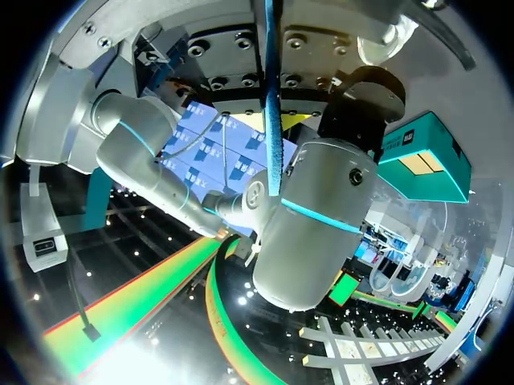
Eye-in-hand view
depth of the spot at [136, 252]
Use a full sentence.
Measured from the camera, the spot at [136, 252] is 14.2 feet away.

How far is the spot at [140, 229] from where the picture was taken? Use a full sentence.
Seen from the camera, the spot at [140, 229] lies at a depth of 17.5 feet.

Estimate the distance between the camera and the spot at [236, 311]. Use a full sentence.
The spot at [236, 311] lies at roughly 12.5 feet from the camera.

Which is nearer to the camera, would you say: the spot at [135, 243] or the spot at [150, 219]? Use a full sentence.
Depth-wise, of the spot at [135, 243] and the spot at [150, 219], the nearer is the spot at [135, 243].

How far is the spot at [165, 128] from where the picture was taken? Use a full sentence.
Measured from the camera, the spot at [165, 128] is 0.9 feet away.

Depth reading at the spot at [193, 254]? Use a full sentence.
The z-distance from the camera to the spot at [193, 254] is 17.5 feet.

